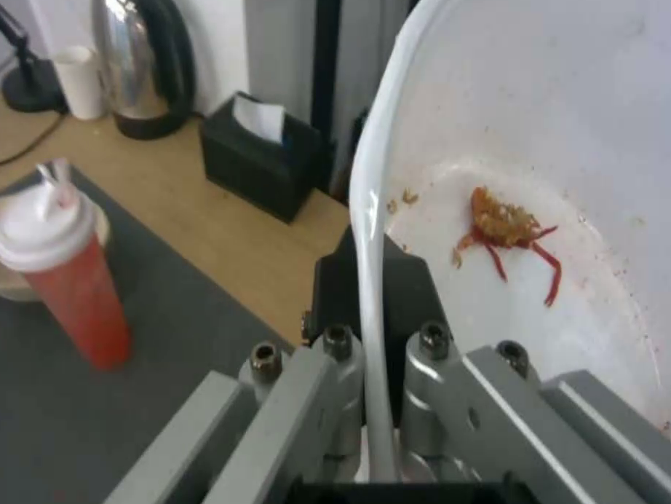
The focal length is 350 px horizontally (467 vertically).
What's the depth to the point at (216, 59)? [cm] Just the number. 73.0
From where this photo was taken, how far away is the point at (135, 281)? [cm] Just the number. 56.5
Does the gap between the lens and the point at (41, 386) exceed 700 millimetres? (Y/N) N.
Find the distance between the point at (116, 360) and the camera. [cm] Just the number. 48.7
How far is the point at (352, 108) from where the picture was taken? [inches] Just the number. 39.4
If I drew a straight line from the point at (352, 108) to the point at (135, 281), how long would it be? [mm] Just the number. 667
